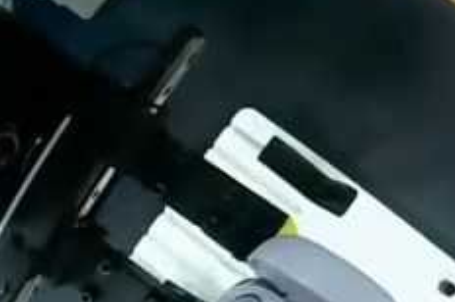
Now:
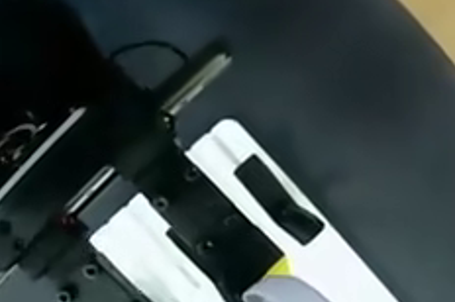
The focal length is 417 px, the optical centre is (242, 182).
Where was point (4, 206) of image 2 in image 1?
[15, 220]
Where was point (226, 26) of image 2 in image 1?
[216, 16]
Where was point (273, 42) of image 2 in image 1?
[273, 25]
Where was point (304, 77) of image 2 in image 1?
[312, 52]
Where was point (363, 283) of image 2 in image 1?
[412, 246]
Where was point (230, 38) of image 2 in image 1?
[230, 30]
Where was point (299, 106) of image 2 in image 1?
[312, 82]
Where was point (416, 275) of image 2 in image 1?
out of view
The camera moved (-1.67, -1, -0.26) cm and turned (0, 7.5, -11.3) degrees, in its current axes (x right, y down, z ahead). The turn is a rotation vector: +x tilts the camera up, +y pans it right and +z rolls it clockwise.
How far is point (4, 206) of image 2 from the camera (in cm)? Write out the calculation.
Same point in image 1: (15, 220)
Lens distortion: too large to triangulate
Depth by eye ~ 11.3 cm
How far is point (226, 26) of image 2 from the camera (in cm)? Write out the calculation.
Same point in image 1: (216, 16)
Lens distortion: too large to triangulate
Depth by eye ~ 31.8 cm
